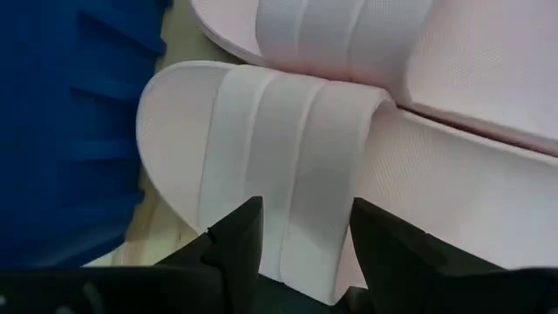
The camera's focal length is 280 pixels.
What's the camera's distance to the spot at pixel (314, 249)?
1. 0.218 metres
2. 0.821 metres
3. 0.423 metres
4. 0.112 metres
4
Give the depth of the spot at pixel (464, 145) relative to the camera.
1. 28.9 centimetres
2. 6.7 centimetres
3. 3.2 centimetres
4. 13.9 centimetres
4
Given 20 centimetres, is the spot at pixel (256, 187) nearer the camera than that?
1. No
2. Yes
2
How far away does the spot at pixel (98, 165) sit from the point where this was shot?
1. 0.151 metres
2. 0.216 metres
1
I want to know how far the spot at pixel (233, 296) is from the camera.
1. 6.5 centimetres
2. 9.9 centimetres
1
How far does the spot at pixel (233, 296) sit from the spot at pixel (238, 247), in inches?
0.4 inches.
